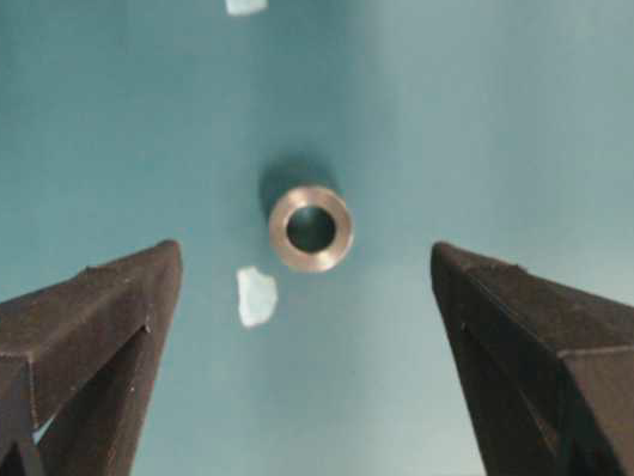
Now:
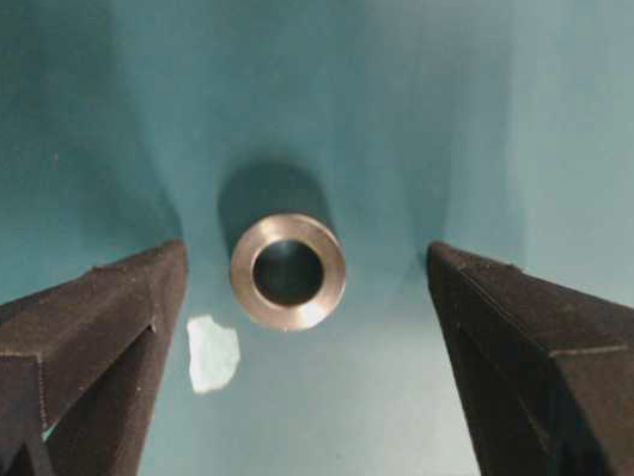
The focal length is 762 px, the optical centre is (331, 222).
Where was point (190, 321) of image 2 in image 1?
[239, 271]
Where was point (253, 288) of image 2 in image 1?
[286, 242]
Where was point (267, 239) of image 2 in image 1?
[295, 205]
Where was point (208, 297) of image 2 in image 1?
[251, 252]
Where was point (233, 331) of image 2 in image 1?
[272, 277]
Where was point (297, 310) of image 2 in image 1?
[318, 256]
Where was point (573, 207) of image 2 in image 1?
[521, 175]
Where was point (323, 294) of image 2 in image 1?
[337, 244]
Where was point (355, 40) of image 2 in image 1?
[354, 58]
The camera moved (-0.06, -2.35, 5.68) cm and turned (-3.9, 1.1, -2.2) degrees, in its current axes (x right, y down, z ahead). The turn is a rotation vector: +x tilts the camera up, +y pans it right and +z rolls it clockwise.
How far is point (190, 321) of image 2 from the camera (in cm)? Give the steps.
In image 1: (239, 271)
Lens distortion: small
Without the rotation = (239, 271) rotated by (3.9, -1.1, 2.2) degrees = (223, 215)
Disparity in y = 215 - 321 = -106 px
Pixels from centre = 215 - 222 = -7 px
Depth = (focal length * move down - pixels from centre * move ahead) / disparity = (762 * (-2.35) - (-7) * 5.68) / (-106) = (-1790.7 - (-39.76)) / (-106) = -1750.94 / (-106) = 16.5 cm
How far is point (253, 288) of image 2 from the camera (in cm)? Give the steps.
In image 1: (286, 242)
Lens distortion: small
Without the rotation = (286, 242) rotated by (3.9, -1.1, 2.2) degrees = (272, 188)
Disparity in y = 188 - 288 = -100 px
Pixels from centre = 188 - 222 = -34 px
Depth = (focal length * move down - pixels from centre * move ahead) / disparity = (762 * (-2.35) - (-34) * 5.68) / (-100) = (-1790.7 - (-193.12)) / (-100) = -1597.58 / (-100) = 16.0 cm
